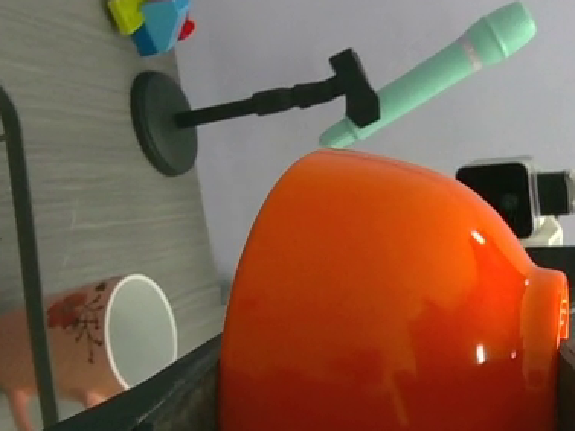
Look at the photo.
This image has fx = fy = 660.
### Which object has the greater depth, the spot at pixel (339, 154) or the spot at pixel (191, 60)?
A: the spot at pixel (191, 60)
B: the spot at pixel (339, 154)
A

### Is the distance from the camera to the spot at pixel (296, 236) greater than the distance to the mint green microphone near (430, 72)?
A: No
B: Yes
A

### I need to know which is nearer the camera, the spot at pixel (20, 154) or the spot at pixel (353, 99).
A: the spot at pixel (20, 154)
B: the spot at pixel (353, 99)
A

